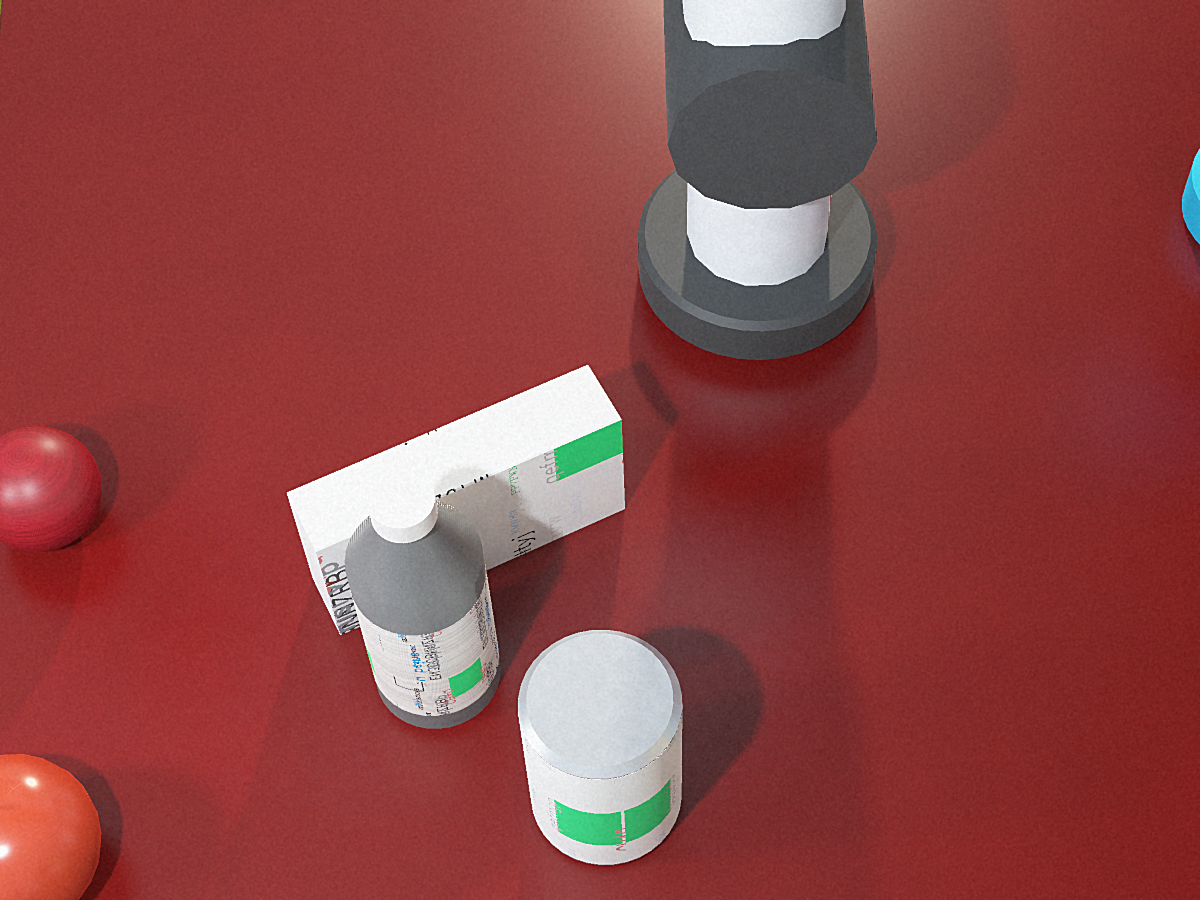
### The ball at (46, 489) is how far from the box at (486, 472)? [centimetres] Leave out the unit.
23.1

### I'd like the distance from the camera to the box at (486, 472). [centimetres] Leave out the unit.
99.3

### How much distance separates the camera from the bottle at (423, 604)? [centimetres] Leave out the unit.
91.3

### Is the camera more than 40 cm away from the can at (602, 745)?
yes

